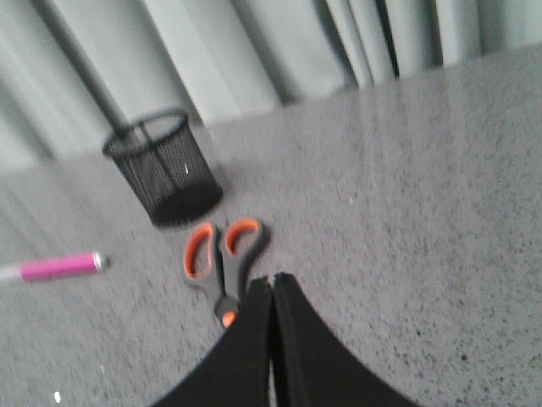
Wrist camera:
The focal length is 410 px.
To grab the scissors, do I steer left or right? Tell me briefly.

I'd say left.

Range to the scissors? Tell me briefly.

12.7 inches, roughly.

